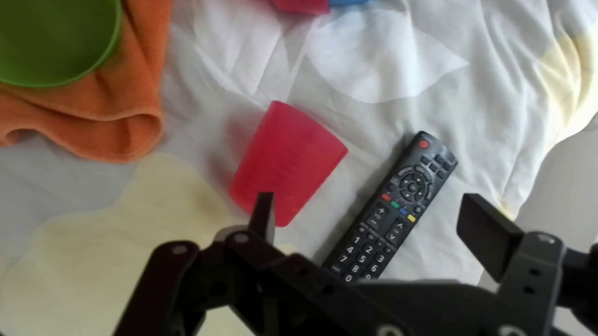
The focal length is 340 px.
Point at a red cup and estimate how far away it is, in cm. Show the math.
Location: (293, 155)
Opposite edges: (249, 145), (315, 190)
Size in the image = √((315 − 249)² + (190 − 145)²) = 80 px
Physical size ≈ 6.3 cm
Distance = focal length × physical size / size in the image = 340 × 6.3 / 80 = 26.8 cm
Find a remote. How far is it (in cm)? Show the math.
Location: (358, 259)
Opposite edges: (371, 196), (413, 227)
Size in the image = √((413 − 371)² + (227 − 196)²) = 52 px
Physical size ≈ 4.9 cm
Distance = focal length × physical size / size in the image = 340 × 4.9 / 52 = 32.0 cm
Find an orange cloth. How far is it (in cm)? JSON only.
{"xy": [98, 115], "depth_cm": 27.0}
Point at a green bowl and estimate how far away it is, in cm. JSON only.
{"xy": [59, 33], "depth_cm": 27.4}
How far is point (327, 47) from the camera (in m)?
0.330
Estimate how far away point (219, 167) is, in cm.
30.3
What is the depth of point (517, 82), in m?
0.363
